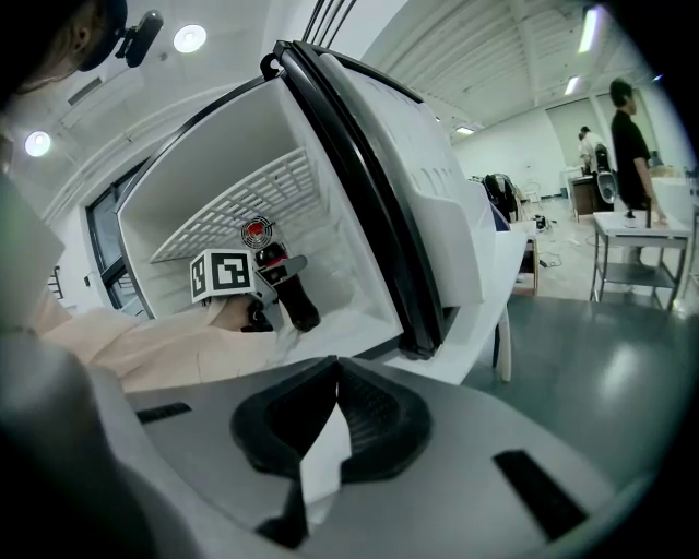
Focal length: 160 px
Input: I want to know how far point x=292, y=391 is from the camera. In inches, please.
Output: 2.5 in
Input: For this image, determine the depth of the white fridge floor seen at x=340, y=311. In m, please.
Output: 0.366 m
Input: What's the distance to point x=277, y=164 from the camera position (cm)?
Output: 20.3 cm
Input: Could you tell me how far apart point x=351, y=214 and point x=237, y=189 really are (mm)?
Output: 178 mm
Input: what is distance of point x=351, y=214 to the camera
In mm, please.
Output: 188 mm
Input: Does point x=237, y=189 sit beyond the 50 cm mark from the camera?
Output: No
